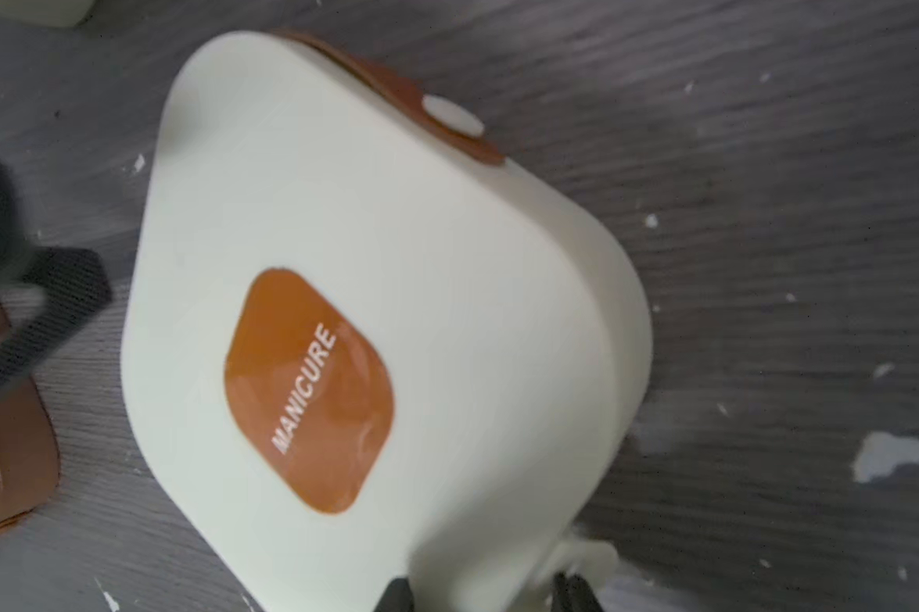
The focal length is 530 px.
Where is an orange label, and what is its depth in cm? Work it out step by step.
Position in the image: (306, 376)
Edge pixels: (240, 316), (372, 462)
Apparent size = √((372 - 240)² + (462 - 316)²) = 197 px
Actual size ≈ 3.7 cm
Distance = focal length × actual size / apparent size = 530 × 3.7 / 197 = 10.0 cm
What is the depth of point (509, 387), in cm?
7.6
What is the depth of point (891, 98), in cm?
7.4
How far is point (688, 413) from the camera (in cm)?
9.6
